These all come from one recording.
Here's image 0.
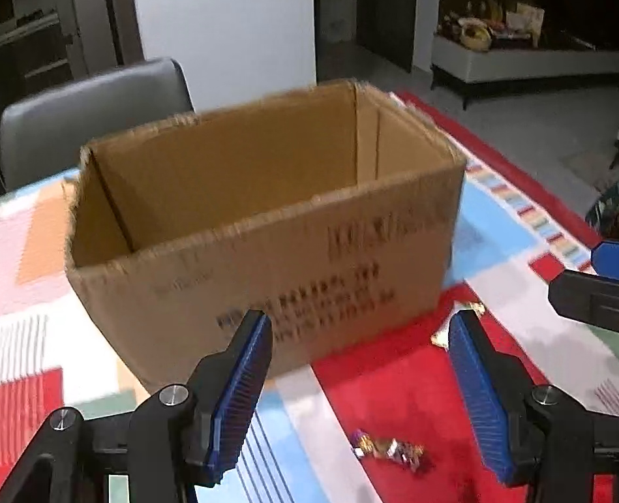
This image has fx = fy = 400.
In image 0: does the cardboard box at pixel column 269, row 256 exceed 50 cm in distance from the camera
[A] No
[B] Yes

[A]

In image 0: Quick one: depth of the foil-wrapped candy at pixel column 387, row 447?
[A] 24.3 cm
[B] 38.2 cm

[A]

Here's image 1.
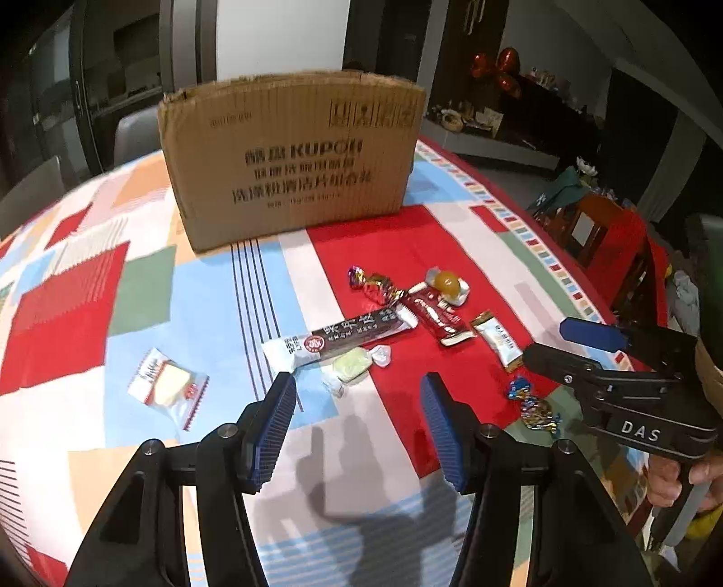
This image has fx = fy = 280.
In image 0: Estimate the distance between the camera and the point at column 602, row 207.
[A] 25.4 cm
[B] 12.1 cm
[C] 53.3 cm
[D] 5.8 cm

[C]

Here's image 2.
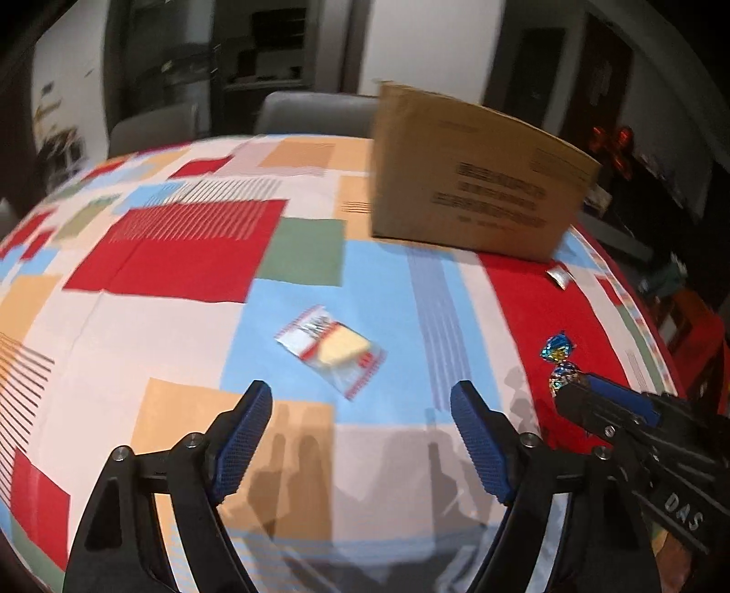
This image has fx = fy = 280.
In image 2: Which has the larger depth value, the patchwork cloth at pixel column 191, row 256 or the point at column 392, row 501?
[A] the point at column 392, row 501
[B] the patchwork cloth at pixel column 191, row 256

[B]

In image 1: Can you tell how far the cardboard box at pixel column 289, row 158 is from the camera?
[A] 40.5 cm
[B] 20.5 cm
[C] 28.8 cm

[B]

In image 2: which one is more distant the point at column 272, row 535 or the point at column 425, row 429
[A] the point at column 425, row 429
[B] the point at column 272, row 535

[A]

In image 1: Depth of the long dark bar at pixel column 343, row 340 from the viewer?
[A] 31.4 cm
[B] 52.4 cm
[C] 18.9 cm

[C]

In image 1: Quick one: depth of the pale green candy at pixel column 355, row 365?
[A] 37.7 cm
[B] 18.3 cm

[B]

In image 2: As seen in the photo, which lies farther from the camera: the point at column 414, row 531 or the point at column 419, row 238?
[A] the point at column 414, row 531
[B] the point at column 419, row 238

[B]

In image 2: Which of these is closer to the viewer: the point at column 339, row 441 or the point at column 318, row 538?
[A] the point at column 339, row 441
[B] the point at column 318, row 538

[B]

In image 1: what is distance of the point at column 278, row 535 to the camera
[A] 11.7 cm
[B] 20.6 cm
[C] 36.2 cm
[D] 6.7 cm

[A]

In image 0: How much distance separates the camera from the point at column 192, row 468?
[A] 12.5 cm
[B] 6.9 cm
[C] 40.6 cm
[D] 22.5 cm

[B]

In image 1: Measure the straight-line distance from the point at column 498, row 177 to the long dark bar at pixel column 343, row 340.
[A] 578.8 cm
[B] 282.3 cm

[B]

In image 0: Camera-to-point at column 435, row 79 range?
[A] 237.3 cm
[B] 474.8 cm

[A]

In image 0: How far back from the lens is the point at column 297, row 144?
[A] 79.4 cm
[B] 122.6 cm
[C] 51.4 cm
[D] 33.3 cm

[D]

